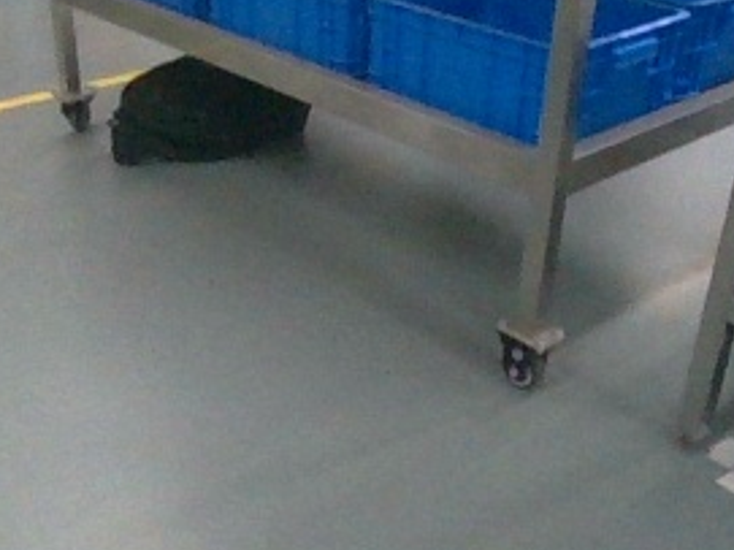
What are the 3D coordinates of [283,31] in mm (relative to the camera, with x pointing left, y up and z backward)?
(159, 451, -2053)

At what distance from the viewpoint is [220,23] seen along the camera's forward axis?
7.171 feet

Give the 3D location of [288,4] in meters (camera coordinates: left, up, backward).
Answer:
(0.146, 0.490, -2.012)

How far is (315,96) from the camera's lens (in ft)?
6.466

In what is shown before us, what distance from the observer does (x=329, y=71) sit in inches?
77.15

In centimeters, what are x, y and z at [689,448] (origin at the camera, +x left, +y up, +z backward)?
(-48.1, -26.2, -165.5)

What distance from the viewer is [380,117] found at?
1.860m

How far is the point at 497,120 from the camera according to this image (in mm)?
1726

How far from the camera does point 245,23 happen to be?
2.123 metres

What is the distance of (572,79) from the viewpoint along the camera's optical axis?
1548 millimetres

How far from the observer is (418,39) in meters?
1.796

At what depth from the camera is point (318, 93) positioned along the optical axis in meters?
1.969
